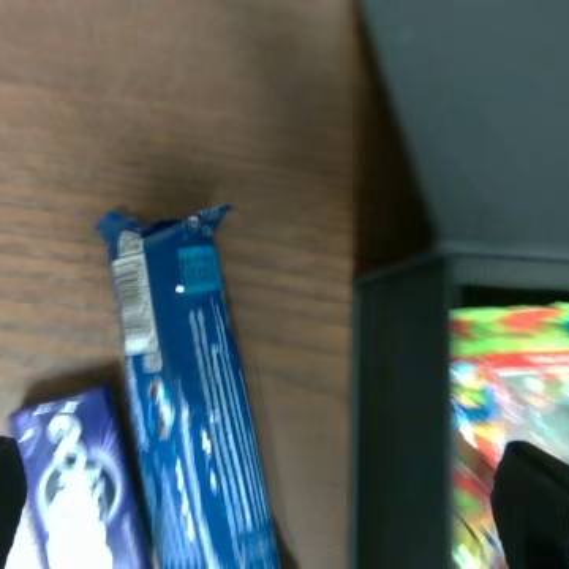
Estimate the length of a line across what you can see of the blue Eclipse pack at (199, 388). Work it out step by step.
Actual span ≈ 4.4 cm
Edges: (130, 398), (244, 382)
Span in the image = √((244 - 130)² + (398 - 382)²) = 115 px
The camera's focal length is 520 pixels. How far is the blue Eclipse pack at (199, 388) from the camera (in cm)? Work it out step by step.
Distance from the camera = focal length × actual span / span in the image = 520 × 4.4 / 115 = 19.9 cm
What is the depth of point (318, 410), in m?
0.240
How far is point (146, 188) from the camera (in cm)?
23.6
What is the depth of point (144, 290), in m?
0.190
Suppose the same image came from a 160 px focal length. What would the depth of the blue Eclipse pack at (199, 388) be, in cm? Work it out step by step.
Distance from the camera = focal length × actual span / span in the image = 160 × 4.4 / 115 = 6.1 cm
